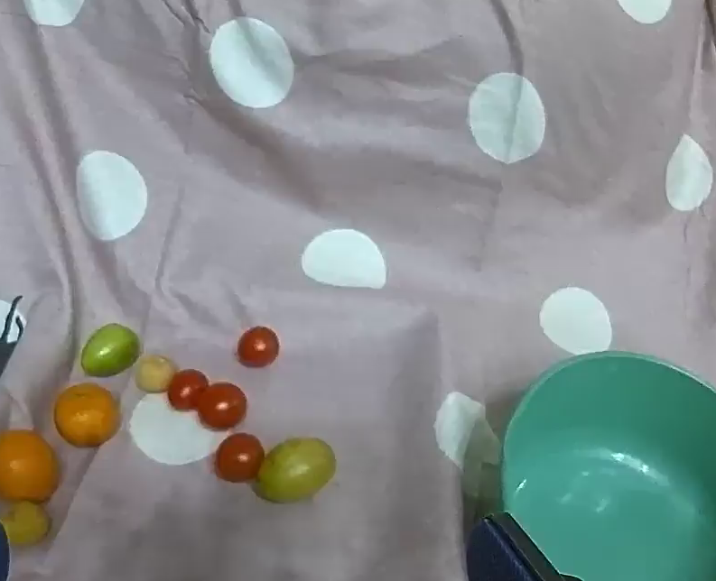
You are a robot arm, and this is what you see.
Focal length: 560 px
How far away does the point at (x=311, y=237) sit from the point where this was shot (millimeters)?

~450 millimeters

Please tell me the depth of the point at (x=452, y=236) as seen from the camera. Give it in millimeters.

~458 millimeters

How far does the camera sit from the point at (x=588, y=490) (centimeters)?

~32 centimeters

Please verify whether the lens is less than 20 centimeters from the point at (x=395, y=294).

no

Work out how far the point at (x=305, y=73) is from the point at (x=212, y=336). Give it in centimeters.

~21 centimeters

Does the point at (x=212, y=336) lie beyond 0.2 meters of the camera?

yes

